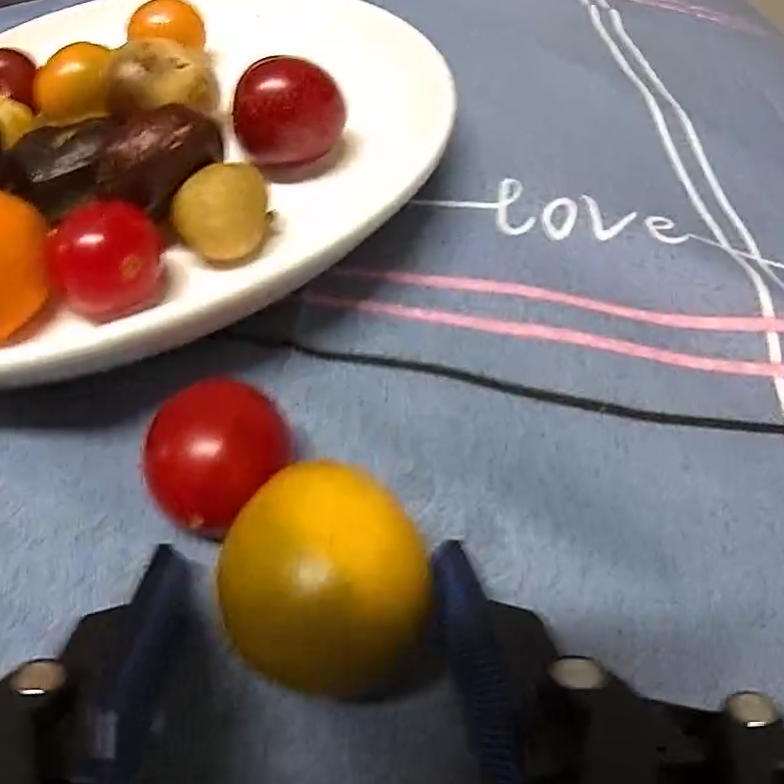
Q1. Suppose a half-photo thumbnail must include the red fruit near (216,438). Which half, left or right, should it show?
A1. Left.

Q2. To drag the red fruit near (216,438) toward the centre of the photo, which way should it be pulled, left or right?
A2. Right.

